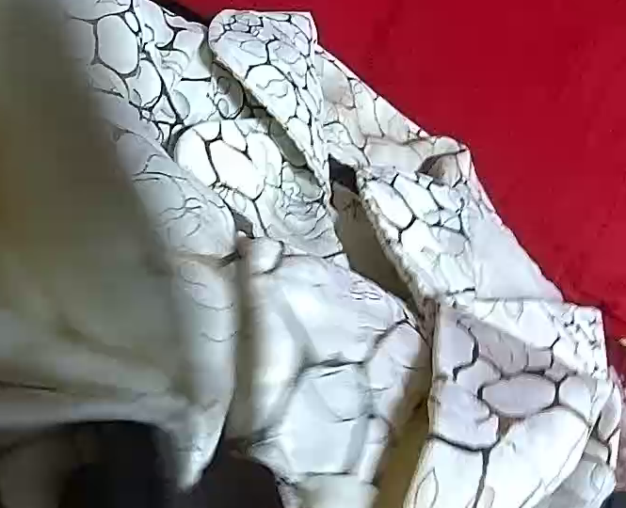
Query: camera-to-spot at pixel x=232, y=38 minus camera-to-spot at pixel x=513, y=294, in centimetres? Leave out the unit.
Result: -8.1
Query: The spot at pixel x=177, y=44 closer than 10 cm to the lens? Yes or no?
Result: no
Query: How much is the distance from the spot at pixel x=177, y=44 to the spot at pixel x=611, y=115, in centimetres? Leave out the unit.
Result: 48.3
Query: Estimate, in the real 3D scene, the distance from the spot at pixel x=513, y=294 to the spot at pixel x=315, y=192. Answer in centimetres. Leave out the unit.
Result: 14.4
